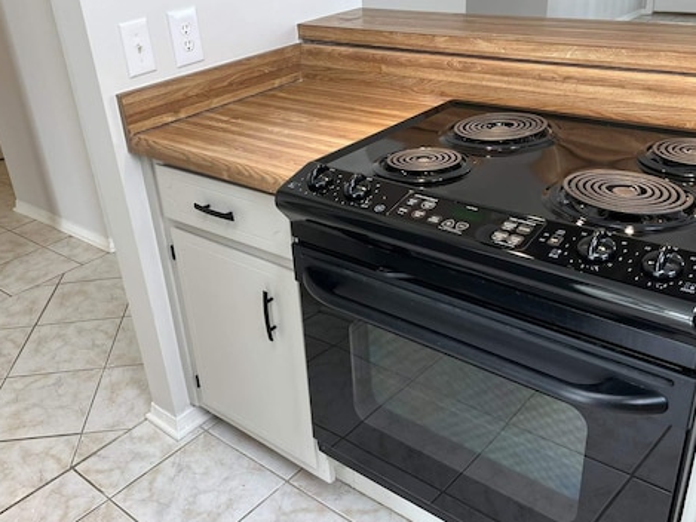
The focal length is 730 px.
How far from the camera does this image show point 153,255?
6.12ft

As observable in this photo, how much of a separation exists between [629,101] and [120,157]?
114 cm

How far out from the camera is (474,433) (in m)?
1.35

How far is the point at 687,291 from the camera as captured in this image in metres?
0.96

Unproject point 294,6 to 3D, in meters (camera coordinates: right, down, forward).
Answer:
(-0.15, -0.71, 2.02)

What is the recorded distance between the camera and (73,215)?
11.1ft

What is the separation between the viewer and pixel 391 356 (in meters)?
1.42

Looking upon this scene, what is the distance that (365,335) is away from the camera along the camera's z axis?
4.74 ft

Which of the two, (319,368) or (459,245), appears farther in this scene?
(319,368)

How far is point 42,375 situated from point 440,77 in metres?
1.61

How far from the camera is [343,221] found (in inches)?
51.3

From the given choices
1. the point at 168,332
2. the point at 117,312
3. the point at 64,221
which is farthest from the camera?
the point at 64,221

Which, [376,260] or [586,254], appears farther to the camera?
[376,260]

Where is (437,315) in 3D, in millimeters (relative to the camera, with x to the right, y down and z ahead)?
(149, 92, 1237)

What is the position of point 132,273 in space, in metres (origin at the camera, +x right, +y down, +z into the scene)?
(-0.57, 0.03, 1.89)

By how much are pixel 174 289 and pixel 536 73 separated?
3.43ft

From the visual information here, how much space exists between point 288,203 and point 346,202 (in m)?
0.13

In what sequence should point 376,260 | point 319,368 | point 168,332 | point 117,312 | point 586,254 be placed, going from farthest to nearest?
1. point 117,312
2. point 168,332
3. point 319,368
4. point 376,260
5. point 586,254

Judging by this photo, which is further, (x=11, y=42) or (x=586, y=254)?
(x=11, y=42)

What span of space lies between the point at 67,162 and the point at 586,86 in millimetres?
2376

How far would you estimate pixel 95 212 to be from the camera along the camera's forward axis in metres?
3.22

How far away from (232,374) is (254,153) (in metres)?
0.63

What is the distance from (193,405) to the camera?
209 centimetres
